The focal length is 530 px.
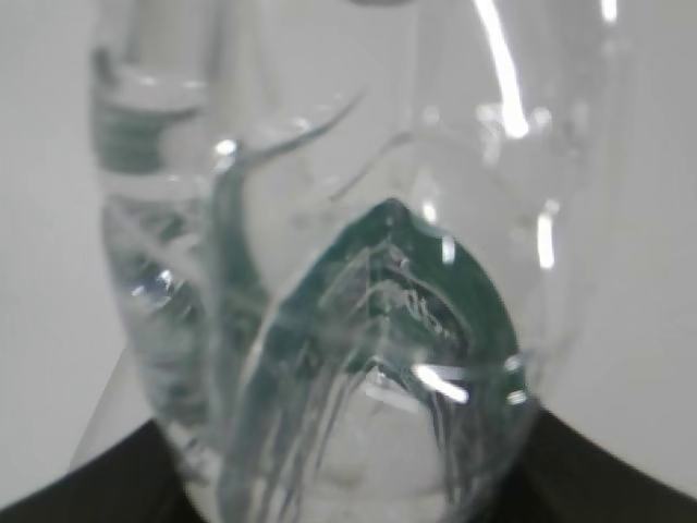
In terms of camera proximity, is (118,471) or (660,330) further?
(660,330)

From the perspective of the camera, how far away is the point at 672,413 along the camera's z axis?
0.312 m

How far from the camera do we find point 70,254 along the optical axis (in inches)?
19.78

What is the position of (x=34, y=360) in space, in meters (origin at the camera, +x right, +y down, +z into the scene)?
(-0.287, 0.107, 0.488)

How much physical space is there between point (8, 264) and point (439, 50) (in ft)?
1.239

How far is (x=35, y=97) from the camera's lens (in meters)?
0.429

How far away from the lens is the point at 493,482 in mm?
78

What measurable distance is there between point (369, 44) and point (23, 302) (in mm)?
363

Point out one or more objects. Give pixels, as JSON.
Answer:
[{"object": "bottle", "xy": [349, 328]}]

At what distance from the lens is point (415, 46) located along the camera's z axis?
0.352 m

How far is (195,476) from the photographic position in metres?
0.072

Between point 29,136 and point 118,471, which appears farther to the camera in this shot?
point 29,136

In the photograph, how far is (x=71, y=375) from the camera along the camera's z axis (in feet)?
1.704

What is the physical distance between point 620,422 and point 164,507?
0.334 meters

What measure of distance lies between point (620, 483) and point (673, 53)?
337mm

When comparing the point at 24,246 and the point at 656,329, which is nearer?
the point at 656,329

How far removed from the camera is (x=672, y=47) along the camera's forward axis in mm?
324

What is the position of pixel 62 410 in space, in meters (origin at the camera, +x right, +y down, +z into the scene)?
(-0.273, 0.159, 0.511)
